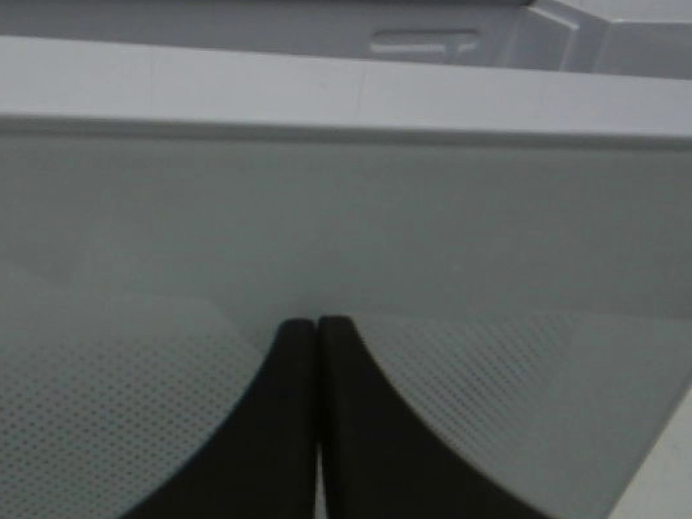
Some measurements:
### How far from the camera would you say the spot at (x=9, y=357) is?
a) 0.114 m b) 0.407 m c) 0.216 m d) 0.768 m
a

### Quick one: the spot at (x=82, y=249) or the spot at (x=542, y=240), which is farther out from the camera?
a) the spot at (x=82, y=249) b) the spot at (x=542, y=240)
b

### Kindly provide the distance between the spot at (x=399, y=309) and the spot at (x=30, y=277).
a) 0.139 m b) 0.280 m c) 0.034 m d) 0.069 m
d

